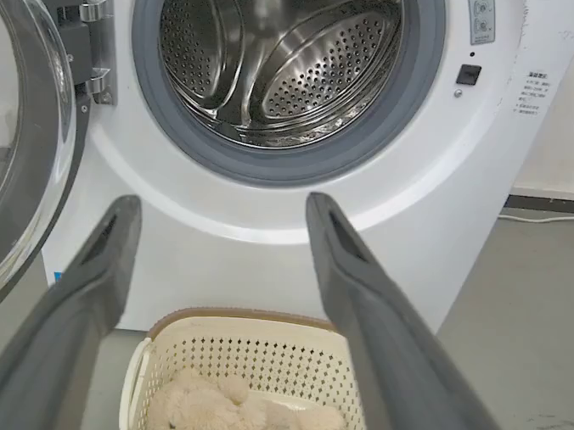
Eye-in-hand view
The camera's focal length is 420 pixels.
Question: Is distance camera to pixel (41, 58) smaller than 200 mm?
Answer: no

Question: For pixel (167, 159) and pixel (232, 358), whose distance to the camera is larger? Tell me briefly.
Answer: It's pixel (232, 358).

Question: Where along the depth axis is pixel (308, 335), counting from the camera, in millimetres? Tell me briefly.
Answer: Depth: 592 mm.

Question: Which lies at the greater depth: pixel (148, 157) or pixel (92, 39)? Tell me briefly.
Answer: Pixel (148, 157) sits farther back.

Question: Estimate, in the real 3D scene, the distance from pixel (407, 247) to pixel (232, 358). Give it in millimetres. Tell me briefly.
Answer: Best guess: 290 mm.

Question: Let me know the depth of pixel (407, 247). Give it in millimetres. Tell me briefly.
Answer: Around 592 mm.

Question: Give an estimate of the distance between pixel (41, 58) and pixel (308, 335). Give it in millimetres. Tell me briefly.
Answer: approx 473 mm

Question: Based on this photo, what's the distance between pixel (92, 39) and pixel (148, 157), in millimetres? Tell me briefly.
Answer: 156 mm

